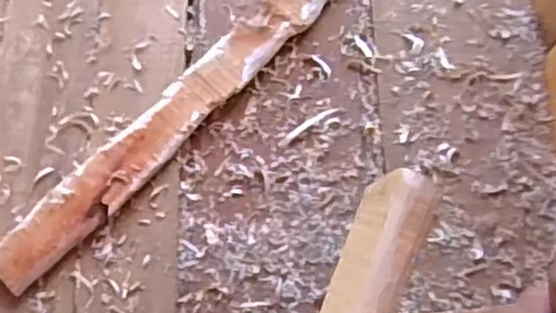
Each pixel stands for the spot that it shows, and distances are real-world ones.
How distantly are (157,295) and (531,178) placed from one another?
34.2cm

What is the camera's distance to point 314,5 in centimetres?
69.4

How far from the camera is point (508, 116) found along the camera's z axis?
68.8cm

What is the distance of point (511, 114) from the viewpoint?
0.69 metres

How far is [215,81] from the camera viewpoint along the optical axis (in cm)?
65.7

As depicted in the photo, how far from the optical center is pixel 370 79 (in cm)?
69.4

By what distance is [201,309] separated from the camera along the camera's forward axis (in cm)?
61.4

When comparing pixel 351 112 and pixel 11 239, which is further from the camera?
pixel 351 112

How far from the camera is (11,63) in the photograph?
667 millimetres

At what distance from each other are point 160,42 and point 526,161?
349mm

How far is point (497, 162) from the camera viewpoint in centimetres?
66.9

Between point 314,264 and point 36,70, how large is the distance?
0.31 meters

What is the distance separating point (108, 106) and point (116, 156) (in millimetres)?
63

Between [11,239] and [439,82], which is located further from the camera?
[439,82]

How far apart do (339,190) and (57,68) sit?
0.29 metres

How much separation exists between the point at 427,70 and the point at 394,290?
0.51 m

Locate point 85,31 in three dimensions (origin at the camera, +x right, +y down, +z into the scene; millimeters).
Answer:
(-188, -122, 687)

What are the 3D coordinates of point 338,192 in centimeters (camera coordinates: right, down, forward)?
(5.2, 3.1, 65.2)

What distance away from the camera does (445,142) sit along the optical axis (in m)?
0.67

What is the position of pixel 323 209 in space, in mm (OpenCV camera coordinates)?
(39, 46, 649)

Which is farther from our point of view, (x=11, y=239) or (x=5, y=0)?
(x=5, y=0)
